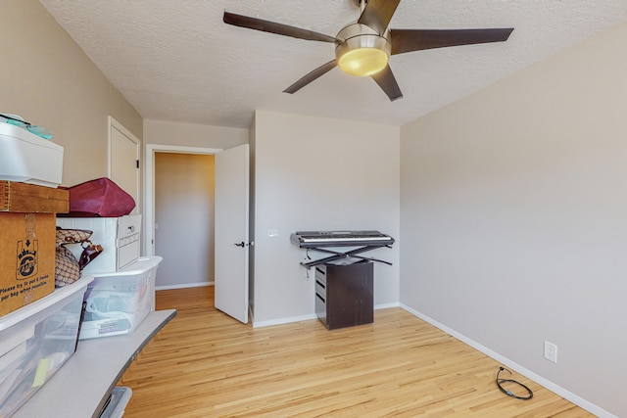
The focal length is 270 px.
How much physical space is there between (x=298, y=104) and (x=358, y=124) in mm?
943

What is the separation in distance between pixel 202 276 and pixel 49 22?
384cm

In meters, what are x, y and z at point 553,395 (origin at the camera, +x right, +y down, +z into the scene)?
(1.74, 1.36, 1.98)

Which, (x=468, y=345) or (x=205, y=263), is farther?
(x=205, y=263)

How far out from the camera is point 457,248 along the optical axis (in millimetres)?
2855

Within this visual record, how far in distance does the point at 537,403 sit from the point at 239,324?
2721mm

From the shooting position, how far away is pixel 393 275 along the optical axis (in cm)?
370

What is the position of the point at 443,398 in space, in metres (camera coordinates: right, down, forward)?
(0.92, 1.35, 1.94)

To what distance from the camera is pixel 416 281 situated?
3420 mm

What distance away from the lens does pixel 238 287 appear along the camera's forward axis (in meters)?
3.22

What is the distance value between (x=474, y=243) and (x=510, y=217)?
435 mm

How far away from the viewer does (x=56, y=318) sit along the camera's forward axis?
1023 mm

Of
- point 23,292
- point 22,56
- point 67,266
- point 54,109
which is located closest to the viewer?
point 23,292

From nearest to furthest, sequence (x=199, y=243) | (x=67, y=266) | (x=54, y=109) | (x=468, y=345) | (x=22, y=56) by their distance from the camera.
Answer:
(x=67, y=266), (x=22, y=56), (x=54, y=109), (x=468, y=345), (x=199, y=243)

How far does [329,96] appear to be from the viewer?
107 inches

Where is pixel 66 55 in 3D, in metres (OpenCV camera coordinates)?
(-1.54, -0.96, 1.71)

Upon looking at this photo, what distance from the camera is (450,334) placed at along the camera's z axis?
290 centimetres

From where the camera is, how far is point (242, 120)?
3.50 meters

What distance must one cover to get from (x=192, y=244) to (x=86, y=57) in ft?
10.3

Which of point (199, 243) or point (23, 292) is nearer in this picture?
point (23, 292)

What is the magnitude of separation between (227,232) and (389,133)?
247 cm

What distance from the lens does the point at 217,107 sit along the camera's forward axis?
3.01 m
